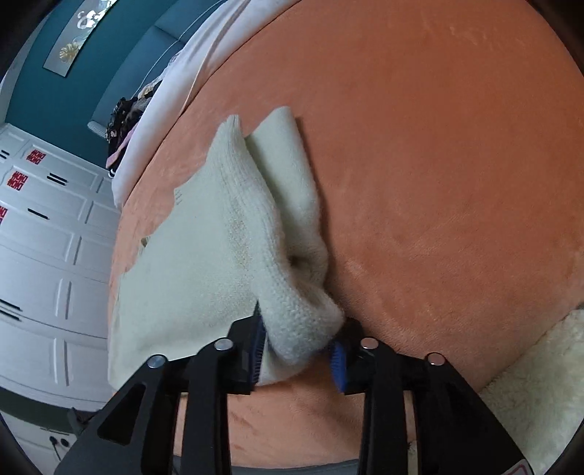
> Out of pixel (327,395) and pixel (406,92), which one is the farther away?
I think pixel (406,92).
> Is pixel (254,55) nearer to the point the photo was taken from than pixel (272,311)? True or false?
false
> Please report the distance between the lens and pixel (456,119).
It's about 0.105 m away.
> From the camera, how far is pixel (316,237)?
Its depth is about 0.137 m.
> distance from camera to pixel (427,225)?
Roughly 0.105 m.
